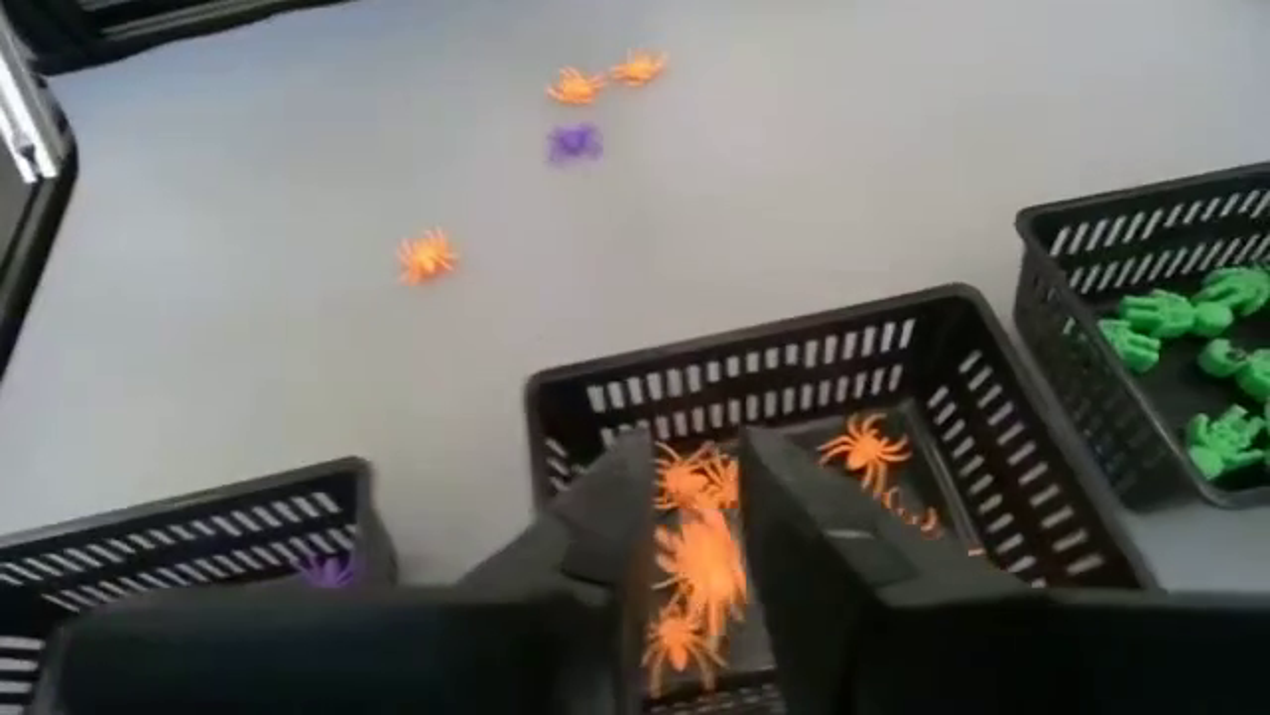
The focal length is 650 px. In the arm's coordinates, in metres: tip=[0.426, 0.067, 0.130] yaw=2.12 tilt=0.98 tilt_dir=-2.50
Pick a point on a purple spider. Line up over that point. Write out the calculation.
Purple spider: at (570, 140)
Spot straight below the gripper: (721, 633)
Error right in the image ≈ -0.064 m
Error up in the image ≈ 0.258 m
Image right, in the arm's axes = (cos(yaw), sin(yaw)) = (cos(2.12), sin(2.12)) = (-0.522, 0.853)
Image up, in the arm's axes = (-sin(yaw), cos(yaw)) = (-0.853, -0.522)
Move = error right * image right + error up * image up = -0.064 * (-0.522, 0.853) + 0.258 * (-0.853, -0.522) = (-0.187, -0.189) m
Target = tip + move = (0.426, 0.067) + (-0.187, -0.189) = (0.239, -0.122) m
Length of the move = sqrt((-0.187)^2 + (-0.189)^2) = 0.266 m
Lined up already (within 0.02 m)? 0.266 >= 0.02, so no
